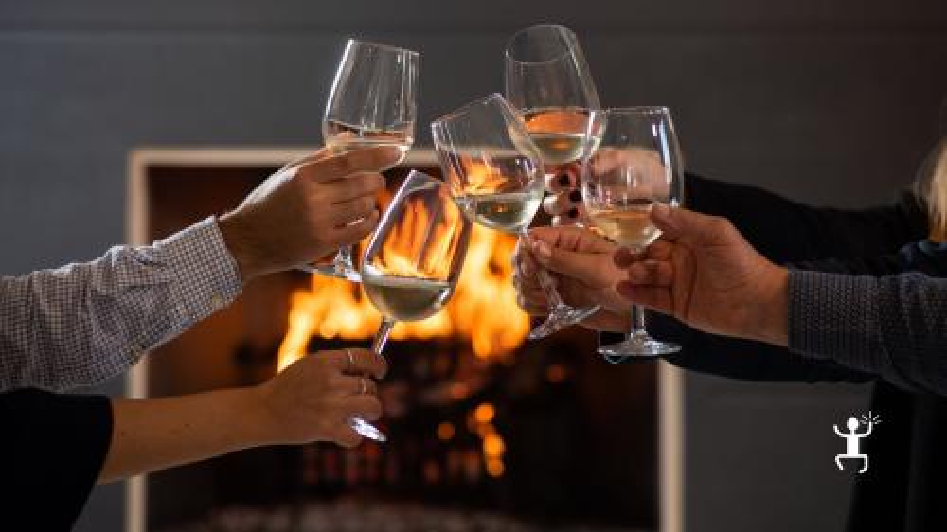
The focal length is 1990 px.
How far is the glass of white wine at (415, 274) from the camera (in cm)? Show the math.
Edge pixels: (447, 192), (372, 345)
Physical span ~ 13.6 cm
Apparent span = sqrt((447 - 372)**2 + (345 - 192)**2) = 170 px
Distance = focal length * physical span / apparent span = 1990 * 13.6 / 170 = 159.2 cm
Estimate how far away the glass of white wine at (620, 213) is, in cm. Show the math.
Edge pixels: (631, 107), (631, 358)
Physical span ~ 20.3 cm
Apparent span = 358 - 107 = 251 px
Distance = focal length * physical span / apparent span = 1990 * 20.3 / 251 = 160.9 cm
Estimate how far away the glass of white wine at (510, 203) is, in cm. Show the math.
Edge pixels: (460, 106), (570, 326)
Physical span ~ 20.1 cm
Apparent span = sqrt((570 - 460)**2 + (326 - 106)**2) = 246 px
Distance = focal length * physical span / apparent span = 1990 * 20.1 / 246 = 162.6 cm
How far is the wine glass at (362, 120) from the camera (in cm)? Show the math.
Edge pixels: (385, 43), (339, 277)
Physical span ~ 19.9 cm
Apparent span = sqrt((385 - 339)**2 + (277 - 43)**2) = 238 px
Distance = focal length * physical span / apparent span = 1990 * 19.9 / 238 = 166.4 cm
